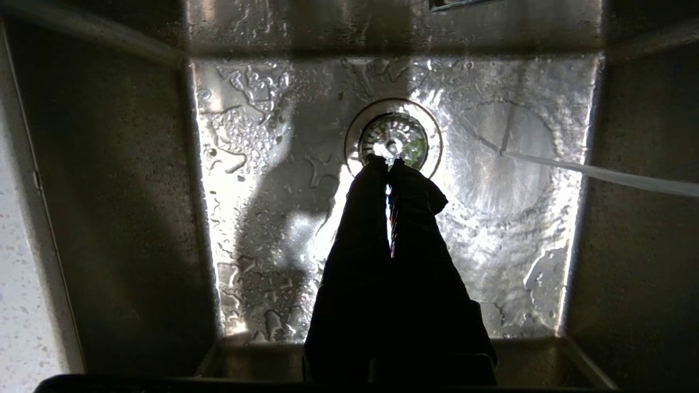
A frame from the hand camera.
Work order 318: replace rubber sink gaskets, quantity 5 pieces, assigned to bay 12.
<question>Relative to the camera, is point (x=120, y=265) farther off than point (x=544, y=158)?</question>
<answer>No</answer>
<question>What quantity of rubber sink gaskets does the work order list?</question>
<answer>The work order lists 5 pieces.</answer>
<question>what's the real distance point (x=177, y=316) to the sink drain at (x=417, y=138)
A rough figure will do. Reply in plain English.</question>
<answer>Close to 14 inches.</answer>
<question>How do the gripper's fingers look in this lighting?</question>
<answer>The gripper's fingers look very dark, almost like a black silhouette against the bright, shiny sink.</answer>
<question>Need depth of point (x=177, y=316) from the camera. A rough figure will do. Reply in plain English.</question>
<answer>About 16 inches.</answer>
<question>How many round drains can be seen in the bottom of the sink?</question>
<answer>There is one round drain in the bottom of the sink.</answer>
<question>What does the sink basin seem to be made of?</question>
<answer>The sink basin seems to be made of metal, probably stainless steel.</answer>
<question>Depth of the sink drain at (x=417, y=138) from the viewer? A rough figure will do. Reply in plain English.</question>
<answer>Somewhere near 17 inches.</answer>
